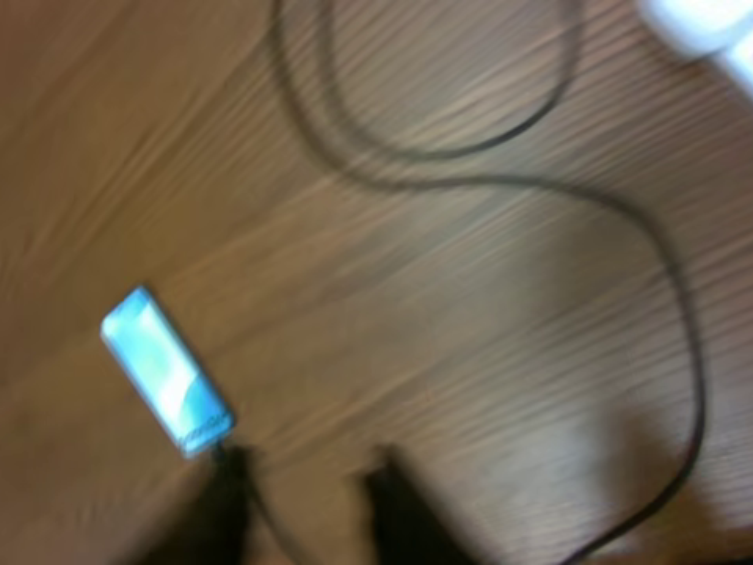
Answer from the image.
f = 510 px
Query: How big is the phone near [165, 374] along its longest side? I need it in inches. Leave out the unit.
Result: 6.5
